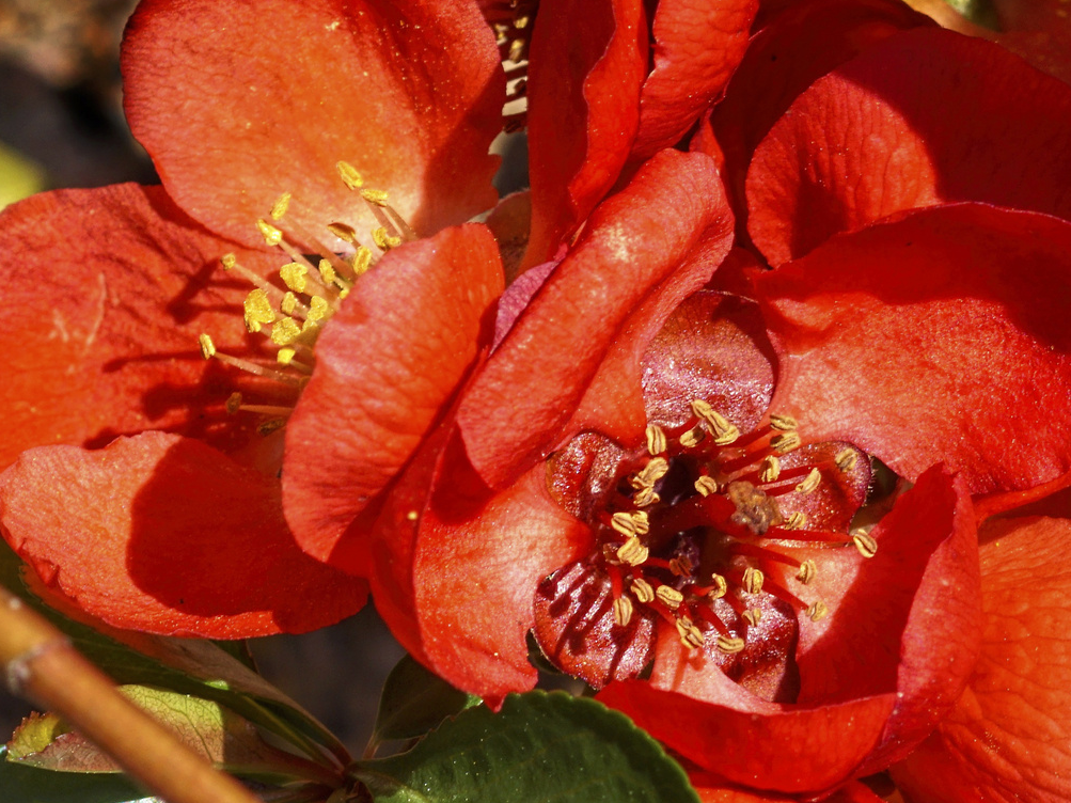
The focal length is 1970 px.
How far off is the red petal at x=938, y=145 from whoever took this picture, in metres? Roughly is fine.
roughly 0.11 m
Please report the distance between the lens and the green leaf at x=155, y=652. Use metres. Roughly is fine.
roughly 0.11 m
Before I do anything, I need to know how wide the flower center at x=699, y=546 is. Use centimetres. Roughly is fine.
roughly 2 cm
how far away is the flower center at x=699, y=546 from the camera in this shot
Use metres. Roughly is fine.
roughly 0.12 m
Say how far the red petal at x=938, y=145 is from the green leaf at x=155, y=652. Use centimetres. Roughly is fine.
roughly 5 cm
